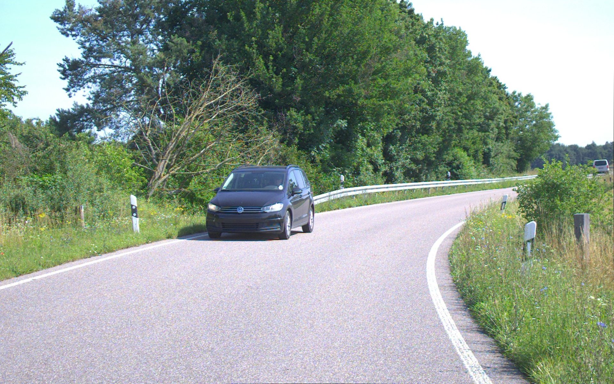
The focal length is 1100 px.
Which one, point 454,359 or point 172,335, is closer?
point 454,359

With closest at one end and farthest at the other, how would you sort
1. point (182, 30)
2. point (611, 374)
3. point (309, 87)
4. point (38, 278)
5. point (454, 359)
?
point (611, 374), point (454, 359), point (38, 278), point (309, 87), point (182, 30)

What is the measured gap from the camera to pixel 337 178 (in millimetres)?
47425

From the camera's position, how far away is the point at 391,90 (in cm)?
5020

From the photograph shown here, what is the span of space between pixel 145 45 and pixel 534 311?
39.8 m

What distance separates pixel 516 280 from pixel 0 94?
20515 mm

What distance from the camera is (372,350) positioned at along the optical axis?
9.31m

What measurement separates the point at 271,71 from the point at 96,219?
897 inches

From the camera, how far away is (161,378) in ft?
26.0

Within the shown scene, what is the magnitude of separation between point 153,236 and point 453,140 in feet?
176

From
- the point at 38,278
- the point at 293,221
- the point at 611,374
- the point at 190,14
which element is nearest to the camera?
the point at 611,374

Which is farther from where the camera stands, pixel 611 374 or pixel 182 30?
pixel 182 30

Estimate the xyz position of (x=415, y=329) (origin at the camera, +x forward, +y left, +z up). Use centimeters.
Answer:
(1052, -106, -135)

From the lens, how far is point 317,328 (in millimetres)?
10611

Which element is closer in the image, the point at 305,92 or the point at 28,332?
the point at 28,332

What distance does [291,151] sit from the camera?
151 ft

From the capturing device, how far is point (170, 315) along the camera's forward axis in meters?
11.3

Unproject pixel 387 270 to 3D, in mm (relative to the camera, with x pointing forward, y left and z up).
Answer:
(16668, -1256, -1252)

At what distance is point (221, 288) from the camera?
550 inches

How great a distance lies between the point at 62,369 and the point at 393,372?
248cm

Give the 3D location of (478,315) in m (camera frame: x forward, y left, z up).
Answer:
(11.60, -1.83, -1.33)

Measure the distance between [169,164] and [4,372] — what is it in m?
31.3

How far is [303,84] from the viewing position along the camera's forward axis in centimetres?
4722
